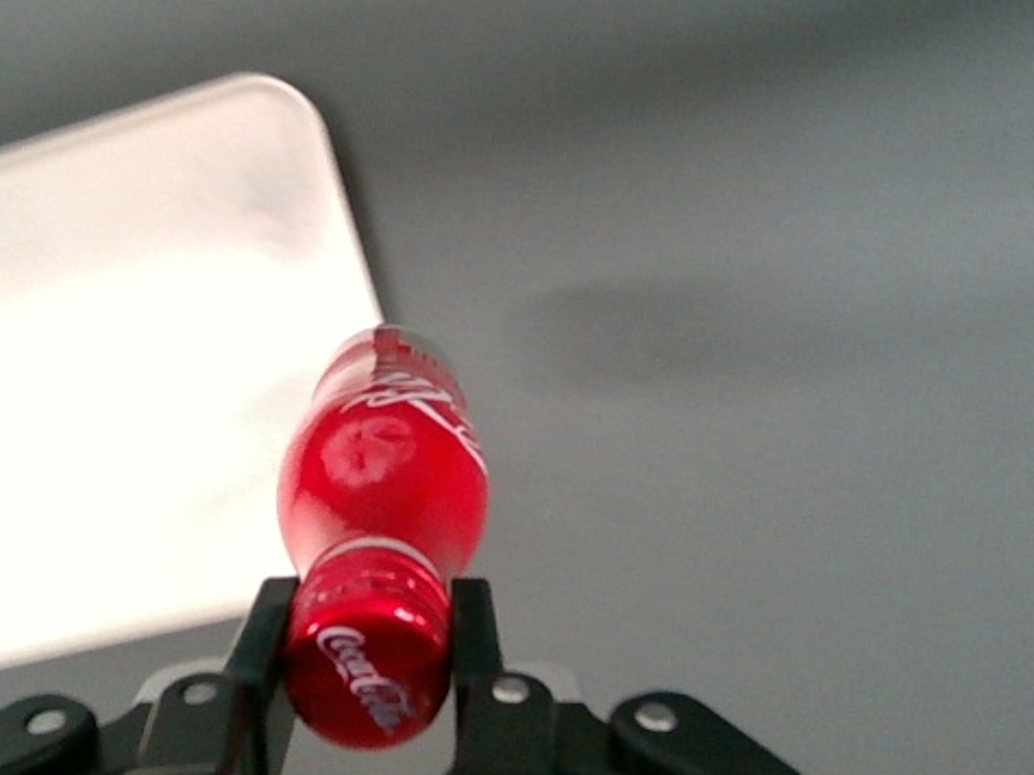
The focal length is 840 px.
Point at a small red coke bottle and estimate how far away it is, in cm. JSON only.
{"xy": [386, 484], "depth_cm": 17.2}
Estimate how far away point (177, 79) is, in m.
0.41
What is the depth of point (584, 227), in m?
0.41
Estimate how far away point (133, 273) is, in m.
0.43
